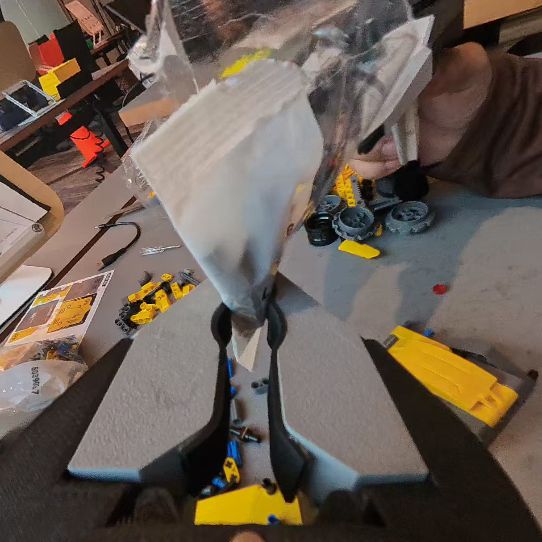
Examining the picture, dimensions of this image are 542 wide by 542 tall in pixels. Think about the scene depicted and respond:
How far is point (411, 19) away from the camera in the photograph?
0.100 m

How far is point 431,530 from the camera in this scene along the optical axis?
0.177 feet

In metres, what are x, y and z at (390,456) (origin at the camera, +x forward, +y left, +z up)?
(0.065, -0.022, -0.035)

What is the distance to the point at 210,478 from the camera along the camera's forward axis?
0.234ft

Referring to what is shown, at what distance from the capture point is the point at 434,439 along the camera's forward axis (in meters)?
0.069

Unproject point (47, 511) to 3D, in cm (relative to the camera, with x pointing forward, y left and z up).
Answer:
(5.3, 3.6, -3.9)

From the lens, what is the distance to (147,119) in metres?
0.766

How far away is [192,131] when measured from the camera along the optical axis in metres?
0.074

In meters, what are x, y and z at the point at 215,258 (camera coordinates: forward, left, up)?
(0.085, 0.013, 0.002)

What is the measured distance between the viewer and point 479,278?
0.268m

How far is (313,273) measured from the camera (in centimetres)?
32.9

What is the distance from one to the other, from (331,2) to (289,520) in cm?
18.9

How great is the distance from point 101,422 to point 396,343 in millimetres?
207

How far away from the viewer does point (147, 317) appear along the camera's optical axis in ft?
1.144
